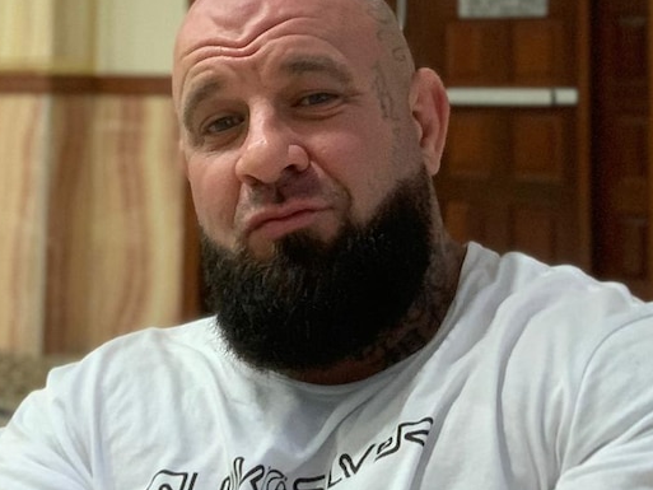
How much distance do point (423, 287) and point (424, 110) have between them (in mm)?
205

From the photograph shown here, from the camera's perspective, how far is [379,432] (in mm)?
855

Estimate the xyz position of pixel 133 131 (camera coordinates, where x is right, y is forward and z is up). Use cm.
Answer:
(-70, 352, 41)

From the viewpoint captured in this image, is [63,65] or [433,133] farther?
[63,65]

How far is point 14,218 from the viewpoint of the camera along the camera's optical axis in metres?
3.47

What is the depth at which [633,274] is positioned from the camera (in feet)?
10.4

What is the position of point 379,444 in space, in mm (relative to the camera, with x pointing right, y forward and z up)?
(44, 841, -168)

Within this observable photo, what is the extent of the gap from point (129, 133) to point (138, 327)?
70 cm

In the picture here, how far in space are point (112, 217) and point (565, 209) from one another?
5.16ft

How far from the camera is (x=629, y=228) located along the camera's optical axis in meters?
3.19

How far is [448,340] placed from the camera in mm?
885

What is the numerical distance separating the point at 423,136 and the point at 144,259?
2.60 metres

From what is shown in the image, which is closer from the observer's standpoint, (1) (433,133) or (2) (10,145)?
(1) (433,133)

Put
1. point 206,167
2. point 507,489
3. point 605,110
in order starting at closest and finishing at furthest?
1. point 507,489
2. point 206,167
3. point 605,110

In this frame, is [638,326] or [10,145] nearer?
[638,326]

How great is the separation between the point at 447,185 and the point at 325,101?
2517mm

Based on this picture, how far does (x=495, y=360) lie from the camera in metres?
0.83

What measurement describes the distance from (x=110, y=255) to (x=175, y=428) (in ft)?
8.90

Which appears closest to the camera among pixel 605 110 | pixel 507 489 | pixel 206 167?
pixel 507 489

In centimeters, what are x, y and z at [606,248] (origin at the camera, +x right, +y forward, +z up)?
(88, 323, -1)

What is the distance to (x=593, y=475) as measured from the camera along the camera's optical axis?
0.73 metres

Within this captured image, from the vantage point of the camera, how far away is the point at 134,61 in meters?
3.55

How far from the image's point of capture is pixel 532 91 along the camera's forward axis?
3.29 m
